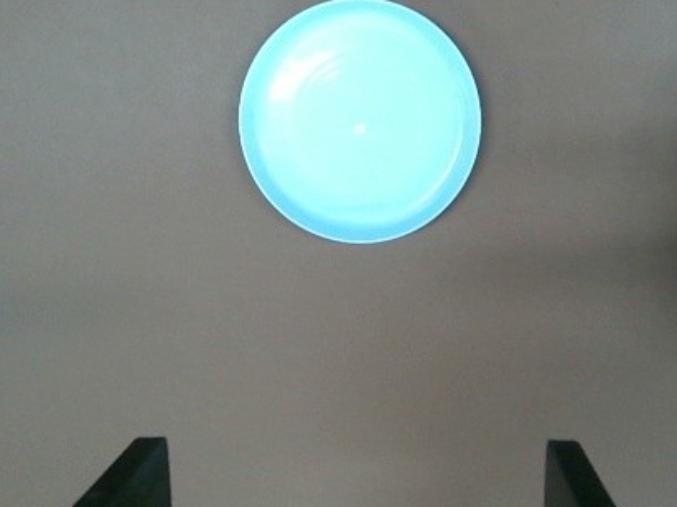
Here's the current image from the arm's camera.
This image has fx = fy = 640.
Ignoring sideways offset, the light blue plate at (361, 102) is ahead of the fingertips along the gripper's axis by 34.3 cm.
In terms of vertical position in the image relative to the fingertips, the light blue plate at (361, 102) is further up.
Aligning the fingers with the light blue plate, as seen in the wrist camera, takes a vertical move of 13.4 cm up.
